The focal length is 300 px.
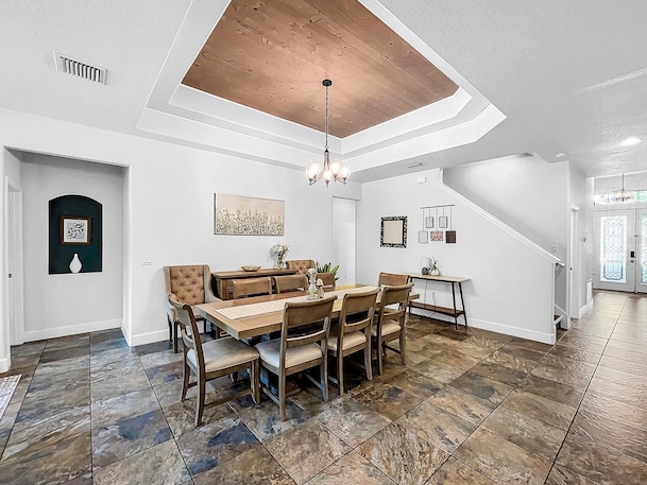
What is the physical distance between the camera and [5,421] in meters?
2.36

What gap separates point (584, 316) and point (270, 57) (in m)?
6.80

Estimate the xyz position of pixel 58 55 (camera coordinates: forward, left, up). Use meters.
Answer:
(2.23, 1.99, 1.41)

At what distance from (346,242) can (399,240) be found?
5.67ft

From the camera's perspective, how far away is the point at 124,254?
4440mm

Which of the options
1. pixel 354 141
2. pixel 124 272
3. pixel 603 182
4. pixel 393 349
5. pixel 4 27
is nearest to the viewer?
pixel 4 27

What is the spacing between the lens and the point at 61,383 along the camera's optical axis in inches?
116

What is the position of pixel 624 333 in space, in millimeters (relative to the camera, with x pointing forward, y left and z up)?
(4510, -4643, -1408)

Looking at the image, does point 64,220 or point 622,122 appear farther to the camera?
point 64,220

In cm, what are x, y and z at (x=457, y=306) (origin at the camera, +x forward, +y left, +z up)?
(510, -232, -110)

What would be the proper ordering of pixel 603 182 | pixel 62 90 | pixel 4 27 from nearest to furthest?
1. pixel 4 27
2. pixel 62 90
3. pixel 603 182

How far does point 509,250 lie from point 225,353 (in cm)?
431

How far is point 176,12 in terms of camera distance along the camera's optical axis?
184 cm

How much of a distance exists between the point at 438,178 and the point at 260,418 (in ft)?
15.5

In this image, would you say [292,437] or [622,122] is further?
[622,122]

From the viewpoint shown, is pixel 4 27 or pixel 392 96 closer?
pixel 4 27

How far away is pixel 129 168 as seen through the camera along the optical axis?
13.0ft

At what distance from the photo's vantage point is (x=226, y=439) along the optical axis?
2134 mm

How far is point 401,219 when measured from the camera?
19.7 ft

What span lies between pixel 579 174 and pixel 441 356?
14.9 ft

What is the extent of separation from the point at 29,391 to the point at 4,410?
0.32 metres

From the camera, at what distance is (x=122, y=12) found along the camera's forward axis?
183 centimetres

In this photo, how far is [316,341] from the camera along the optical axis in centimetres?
251
